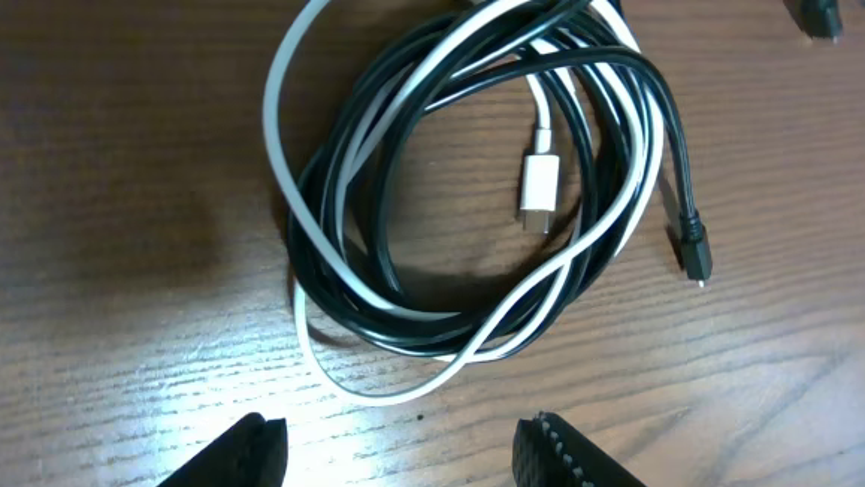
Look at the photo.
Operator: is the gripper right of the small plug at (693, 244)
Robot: No.
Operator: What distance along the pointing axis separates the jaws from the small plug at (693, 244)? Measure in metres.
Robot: 0.093
